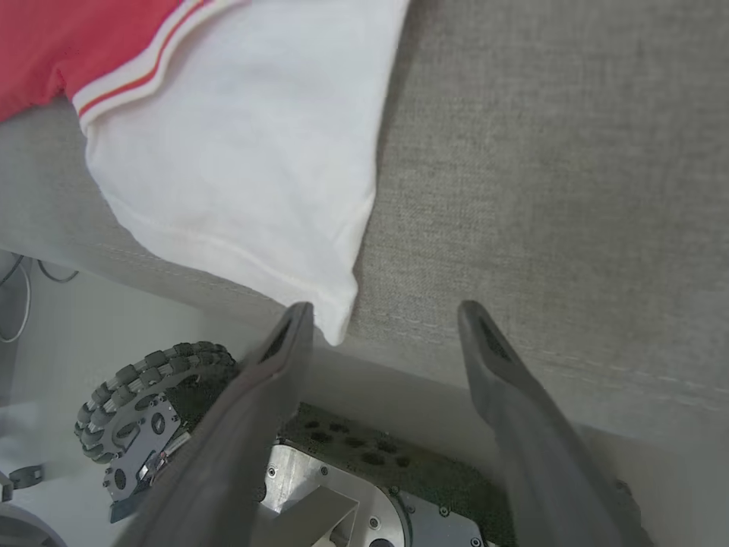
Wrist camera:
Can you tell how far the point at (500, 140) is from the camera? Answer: 98 mm
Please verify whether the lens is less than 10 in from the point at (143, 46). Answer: yes
